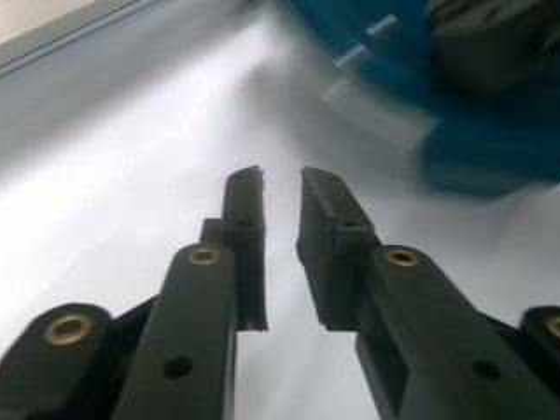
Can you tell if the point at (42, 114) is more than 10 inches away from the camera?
No.
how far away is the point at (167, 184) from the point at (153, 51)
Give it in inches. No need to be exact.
3
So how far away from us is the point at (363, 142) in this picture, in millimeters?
192
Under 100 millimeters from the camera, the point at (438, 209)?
No.
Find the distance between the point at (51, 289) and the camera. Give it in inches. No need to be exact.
5
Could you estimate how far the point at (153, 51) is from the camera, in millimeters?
191
